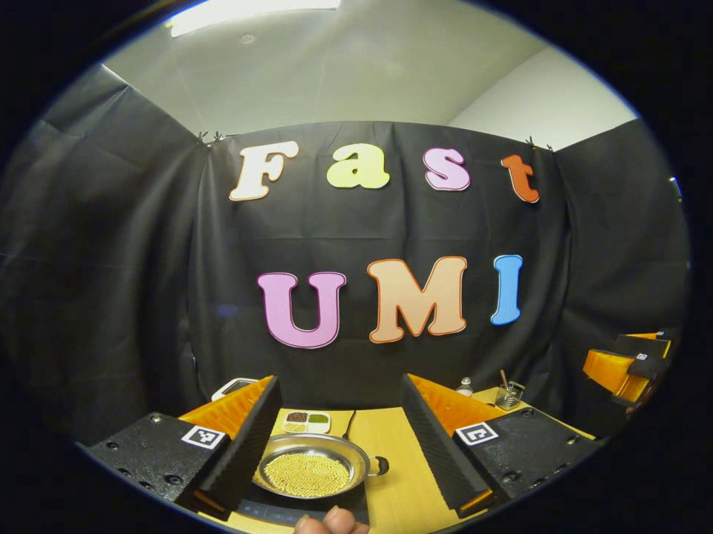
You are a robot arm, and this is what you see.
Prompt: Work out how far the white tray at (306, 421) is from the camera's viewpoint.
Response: 25.4in

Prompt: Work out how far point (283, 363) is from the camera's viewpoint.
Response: 30.3in

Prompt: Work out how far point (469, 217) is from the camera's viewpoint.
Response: 32.7in

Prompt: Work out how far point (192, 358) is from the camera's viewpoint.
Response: 29.3in

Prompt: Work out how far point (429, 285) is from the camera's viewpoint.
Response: 31.5in

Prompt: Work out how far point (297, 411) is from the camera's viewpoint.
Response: 28.2in

